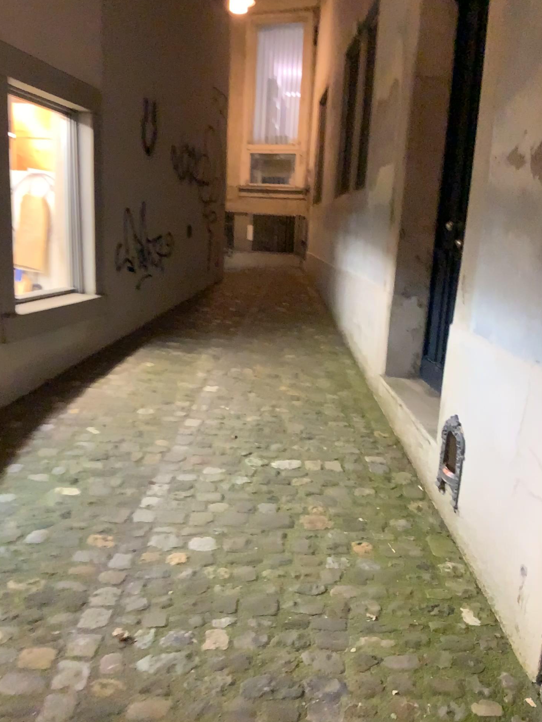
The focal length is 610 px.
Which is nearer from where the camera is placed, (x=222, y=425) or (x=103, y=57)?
(x=222, y=425)

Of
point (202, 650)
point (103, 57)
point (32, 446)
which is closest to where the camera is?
point (202, 650)

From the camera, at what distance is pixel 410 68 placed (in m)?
3.13

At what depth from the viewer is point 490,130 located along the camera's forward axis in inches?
78.1

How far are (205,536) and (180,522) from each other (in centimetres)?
13

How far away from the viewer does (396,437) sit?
9.90 ft

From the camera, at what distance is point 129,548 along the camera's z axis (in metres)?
2.08

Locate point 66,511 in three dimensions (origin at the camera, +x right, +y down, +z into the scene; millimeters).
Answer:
(-762, 561, 2267)

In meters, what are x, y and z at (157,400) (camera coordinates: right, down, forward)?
(-0.63, 0.22, 3.36)

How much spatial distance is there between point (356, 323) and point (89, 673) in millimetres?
3095

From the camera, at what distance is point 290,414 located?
128 inches

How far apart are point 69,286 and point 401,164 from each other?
7.60ft

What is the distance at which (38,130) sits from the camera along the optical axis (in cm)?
405

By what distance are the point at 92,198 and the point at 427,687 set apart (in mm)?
3433

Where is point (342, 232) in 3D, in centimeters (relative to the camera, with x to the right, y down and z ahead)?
(59, -106, 498)

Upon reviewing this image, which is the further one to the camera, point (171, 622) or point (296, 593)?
point (296, 593)

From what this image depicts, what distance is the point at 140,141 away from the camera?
465 centimetres

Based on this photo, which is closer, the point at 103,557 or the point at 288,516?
the point at 103,557

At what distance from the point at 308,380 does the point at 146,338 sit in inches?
58.1

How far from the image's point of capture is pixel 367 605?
1.84m

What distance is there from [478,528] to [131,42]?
161 inches

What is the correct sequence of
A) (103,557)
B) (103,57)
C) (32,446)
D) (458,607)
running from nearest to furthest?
(458,607), (103,557), (32,446), (103,57)

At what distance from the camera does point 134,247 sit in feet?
15.4
